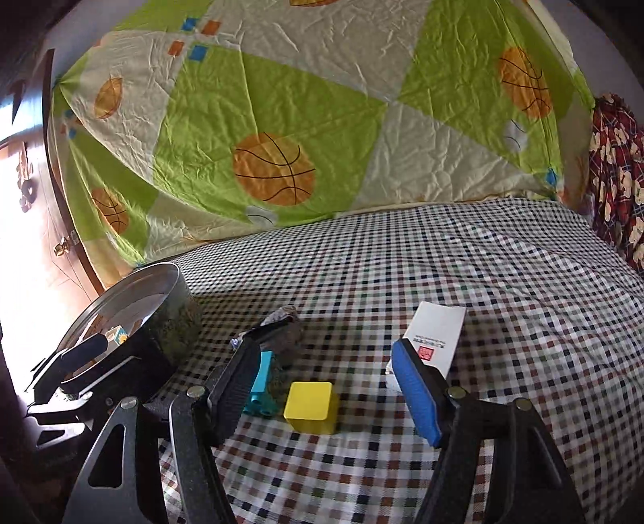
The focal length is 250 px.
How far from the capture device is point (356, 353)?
198 mm

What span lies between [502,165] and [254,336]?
50.3 cm

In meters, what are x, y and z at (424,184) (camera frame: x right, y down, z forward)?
(0.185, -0.172, 0.409)

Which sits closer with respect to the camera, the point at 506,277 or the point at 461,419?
the point at 461,419

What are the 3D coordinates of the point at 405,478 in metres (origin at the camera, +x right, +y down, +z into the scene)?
(0.047, 0.116, 0.102)

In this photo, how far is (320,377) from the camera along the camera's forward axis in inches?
7.26

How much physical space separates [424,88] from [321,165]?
240 mm

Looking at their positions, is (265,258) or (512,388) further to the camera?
(265,258)

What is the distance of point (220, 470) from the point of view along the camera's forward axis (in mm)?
121

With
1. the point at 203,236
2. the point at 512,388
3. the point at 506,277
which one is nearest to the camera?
the point at 512,388

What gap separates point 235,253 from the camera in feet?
1.523

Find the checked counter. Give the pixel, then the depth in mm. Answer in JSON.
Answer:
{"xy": [483, 282], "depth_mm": 226}

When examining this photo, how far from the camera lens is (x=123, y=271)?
0.621 meters

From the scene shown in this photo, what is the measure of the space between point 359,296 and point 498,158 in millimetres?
392

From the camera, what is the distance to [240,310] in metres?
0.291

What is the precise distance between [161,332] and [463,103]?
55.8 centimetres

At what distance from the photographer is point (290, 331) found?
7.97 inches

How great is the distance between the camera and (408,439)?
0.124 meters
